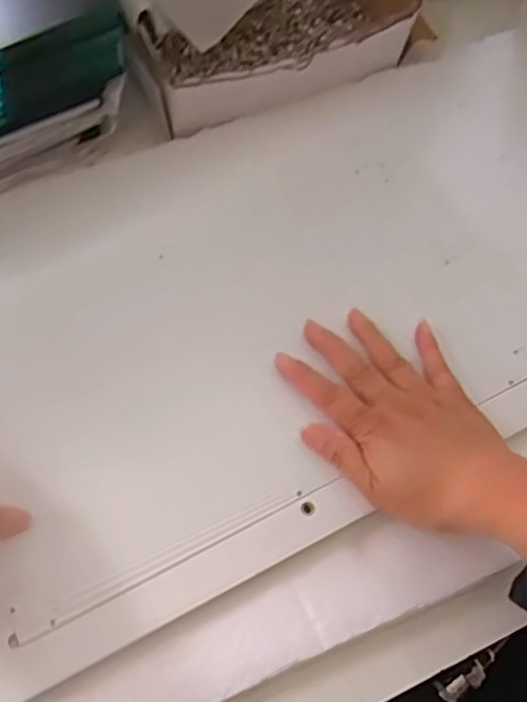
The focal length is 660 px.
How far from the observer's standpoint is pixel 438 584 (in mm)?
405

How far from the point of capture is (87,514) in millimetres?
393

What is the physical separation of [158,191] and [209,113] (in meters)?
0.083

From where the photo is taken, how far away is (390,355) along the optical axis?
44.5cm

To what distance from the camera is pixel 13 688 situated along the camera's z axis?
0.337 metres

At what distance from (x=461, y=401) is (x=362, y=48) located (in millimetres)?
307

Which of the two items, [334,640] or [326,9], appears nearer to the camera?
[334,640]

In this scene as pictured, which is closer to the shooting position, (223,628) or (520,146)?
(223,628)

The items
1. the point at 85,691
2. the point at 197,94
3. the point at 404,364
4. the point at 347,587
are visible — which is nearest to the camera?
the point at 85,691

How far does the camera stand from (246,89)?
1.785 ft

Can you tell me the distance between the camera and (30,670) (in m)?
0.342

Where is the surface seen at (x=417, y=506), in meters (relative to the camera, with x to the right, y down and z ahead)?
(0.087, 0.089, 0.373)

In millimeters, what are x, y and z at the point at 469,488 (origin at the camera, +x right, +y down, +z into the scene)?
(111, 75, 360)

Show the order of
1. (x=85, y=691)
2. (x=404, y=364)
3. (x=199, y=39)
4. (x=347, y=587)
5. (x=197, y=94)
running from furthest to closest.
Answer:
1. (x=199, y=39)
2. (x=197, y=94)
3. (x=404, y=364)
4. (x=347, y=587)
5. (x=85, y=691)

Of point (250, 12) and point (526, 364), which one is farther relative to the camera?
point (250, 12)

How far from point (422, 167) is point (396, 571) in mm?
347

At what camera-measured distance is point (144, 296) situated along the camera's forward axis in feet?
1.787

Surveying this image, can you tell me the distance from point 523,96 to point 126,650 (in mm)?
535

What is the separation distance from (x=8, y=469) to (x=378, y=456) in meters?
0.229

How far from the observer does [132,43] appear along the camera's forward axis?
1.780 ft

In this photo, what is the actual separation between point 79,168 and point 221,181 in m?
0.132

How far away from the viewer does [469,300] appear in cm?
48.6

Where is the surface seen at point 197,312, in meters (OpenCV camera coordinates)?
(-0.054, -0.030, 0.538)
